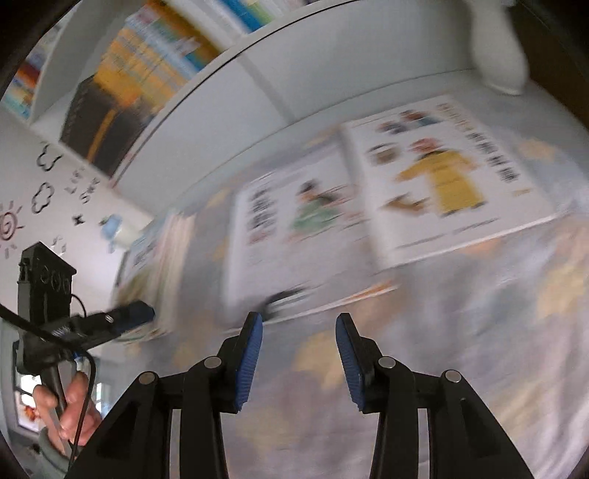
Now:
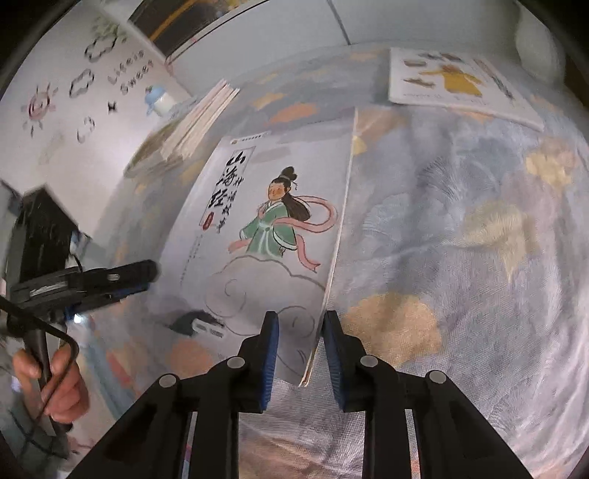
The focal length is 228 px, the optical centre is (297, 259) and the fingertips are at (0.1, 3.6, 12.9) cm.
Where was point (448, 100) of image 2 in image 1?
[449, 239]
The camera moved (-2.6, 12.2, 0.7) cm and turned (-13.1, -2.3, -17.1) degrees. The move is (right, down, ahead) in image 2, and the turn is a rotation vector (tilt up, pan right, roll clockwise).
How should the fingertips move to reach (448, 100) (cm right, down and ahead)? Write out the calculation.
Same point in image 1: (449, 239)
Lens distortion: too large to triangulate
Depth by eye ~ 13.5 cm
Right of the camera ~ 13.9 cm
Down from the camera ~ -14.6 cm
Offset = (right, down, depth) - fingertips = (13.9, -14.6, 13.5) - (0.1, 3.6, 12.9) = (13.8, -18.2, 0.6) cm
Is that point where the fingertips would close? no
